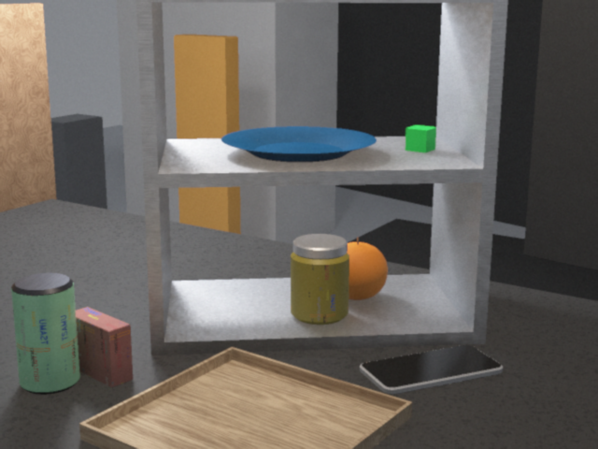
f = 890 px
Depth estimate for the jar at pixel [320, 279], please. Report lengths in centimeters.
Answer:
Depth: 111.7 centimetres.
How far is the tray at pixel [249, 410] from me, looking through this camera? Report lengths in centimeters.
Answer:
Roughly 94.4 centimetres.
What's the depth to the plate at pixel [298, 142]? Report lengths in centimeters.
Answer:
The depth is 120.4 centimetres.
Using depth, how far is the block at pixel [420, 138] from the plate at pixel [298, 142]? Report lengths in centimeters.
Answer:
Roughly 16.6 centimetres in a straight line.
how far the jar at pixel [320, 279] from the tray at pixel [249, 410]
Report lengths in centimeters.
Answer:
It's about 23.0 centimetres.
